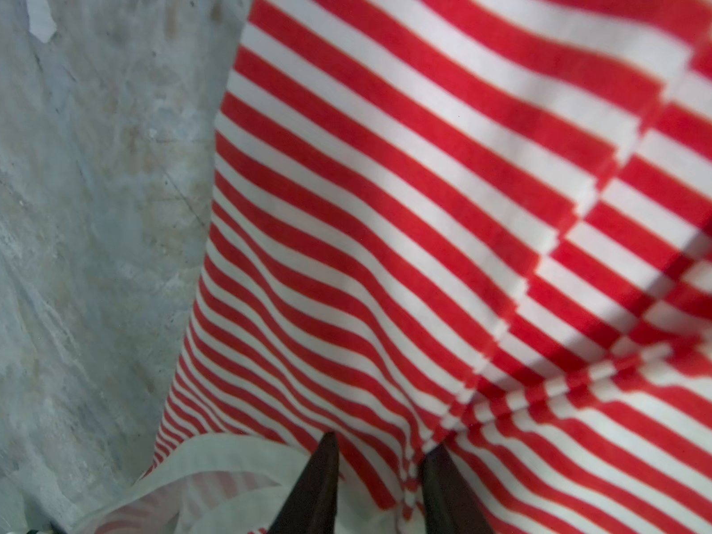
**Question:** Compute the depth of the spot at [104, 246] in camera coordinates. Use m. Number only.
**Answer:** 0.137

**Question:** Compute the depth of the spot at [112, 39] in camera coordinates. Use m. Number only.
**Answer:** 0.105

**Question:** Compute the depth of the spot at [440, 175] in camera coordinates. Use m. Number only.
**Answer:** 0.061

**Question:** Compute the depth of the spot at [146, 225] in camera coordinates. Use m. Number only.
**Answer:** 0.123

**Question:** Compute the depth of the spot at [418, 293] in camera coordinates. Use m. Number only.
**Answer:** 0.070

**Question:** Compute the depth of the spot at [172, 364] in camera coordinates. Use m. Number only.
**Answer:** 0.140

